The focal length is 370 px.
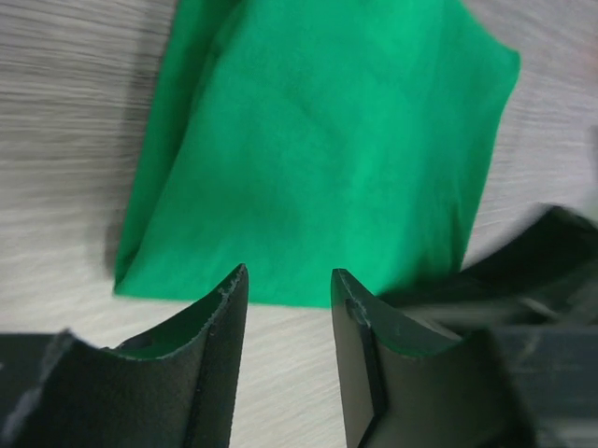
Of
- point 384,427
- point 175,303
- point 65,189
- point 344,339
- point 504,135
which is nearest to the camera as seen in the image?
point 384,427

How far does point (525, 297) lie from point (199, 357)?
0.170 m

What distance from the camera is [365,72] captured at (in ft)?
0.682

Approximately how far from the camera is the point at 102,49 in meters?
0.136

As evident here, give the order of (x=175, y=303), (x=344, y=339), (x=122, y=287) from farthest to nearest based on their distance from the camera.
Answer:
(x=175, y=303) > (x=122, y=287) > (x=344, y=339)

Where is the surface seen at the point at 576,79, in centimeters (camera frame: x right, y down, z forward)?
(28.7, -15.2, 37.7)

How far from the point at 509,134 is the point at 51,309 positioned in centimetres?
37.6

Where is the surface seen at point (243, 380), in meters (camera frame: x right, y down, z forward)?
(-0.040, 0.110, 0.260)

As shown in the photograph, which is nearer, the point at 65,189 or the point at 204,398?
the point at 204,398

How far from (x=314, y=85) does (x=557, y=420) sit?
186 millimetres

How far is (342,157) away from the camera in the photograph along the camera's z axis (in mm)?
222

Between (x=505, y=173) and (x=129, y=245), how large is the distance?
13.91 inches

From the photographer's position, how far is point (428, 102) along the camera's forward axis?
0.250 m

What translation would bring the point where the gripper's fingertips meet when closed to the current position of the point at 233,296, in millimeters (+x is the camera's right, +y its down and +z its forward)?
(-16, 2, -43)

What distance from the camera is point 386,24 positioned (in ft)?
0.659

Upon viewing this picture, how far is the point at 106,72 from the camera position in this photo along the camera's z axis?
139 millimetres

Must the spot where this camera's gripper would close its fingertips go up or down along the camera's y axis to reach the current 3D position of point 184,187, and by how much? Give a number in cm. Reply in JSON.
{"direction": "up", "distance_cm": 3.7}

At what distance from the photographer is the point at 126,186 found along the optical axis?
16.1cm

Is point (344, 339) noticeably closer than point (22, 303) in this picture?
Yes

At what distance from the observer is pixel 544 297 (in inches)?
6.89

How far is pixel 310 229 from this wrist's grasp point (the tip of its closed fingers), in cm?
8.0

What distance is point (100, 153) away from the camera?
0.150 meters

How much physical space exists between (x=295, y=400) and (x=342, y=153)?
215mm

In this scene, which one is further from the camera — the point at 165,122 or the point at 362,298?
the point at 165,122

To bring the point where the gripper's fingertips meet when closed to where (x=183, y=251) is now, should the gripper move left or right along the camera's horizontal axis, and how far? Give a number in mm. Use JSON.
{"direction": "left", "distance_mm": 55}

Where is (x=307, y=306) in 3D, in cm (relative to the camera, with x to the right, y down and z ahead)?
(0.6, 5.6, 25.5)

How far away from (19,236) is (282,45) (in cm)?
14.0
